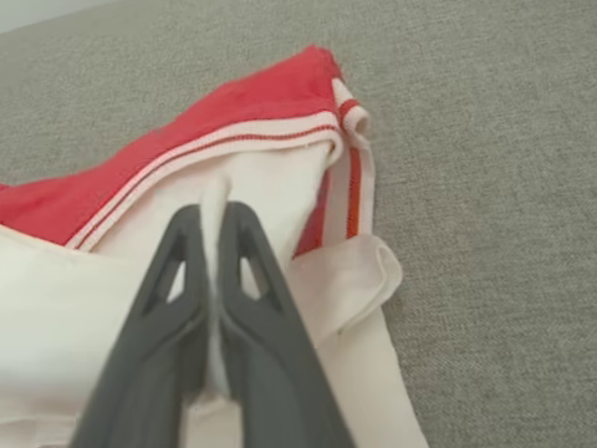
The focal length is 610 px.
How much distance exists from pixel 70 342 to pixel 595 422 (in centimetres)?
12.3

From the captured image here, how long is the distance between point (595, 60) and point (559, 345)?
12.4 centimetres

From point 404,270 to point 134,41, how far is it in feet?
0.754

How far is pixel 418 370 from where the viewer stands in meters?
0.165

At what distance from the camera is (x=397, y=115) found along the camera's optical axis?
233 millimetres

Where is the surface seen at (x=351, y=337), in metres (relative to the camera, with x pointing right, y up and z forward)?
(0.014, -0.031, 0.170)

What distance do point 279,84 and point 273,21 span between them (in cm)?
14.0

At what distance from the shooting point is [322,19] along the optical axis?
30.2 centimetres

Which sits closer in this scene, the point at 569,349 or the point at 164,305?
the point at 164,305

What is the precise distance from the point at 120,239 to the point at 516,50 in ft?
0.576

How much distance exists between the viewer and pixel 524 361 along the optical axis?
0.529 ft

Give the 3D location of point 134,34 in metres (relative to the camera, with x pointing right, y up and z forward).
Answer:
(-0.096, 0.113, 0.348)

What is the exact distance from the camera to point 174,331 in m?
0.078

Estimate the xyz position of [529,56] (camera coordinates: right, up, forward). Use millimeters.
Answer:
(89, 65, 243)

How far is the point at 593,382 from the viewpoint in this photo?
155mm

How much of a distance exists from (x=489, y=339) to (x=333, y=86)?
3.28 inches

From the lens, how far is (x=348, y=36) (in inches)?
11.17

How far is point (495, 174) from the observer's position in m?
0.203

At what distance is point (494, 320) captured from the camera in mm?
170

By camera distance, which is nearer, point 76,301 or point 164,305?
point 164,305
